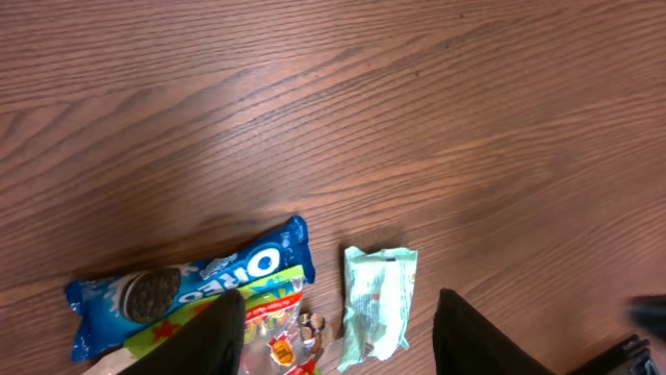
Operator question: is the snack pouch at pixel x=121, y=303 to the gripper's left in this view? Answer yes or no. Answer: yes
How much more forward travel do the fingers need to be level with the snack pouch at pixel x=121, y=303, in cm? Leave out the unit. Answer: 11.6
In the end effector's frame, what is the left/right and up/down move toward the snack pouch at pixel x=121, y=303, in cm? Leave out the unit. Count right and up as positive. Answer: -15.9, -11.6
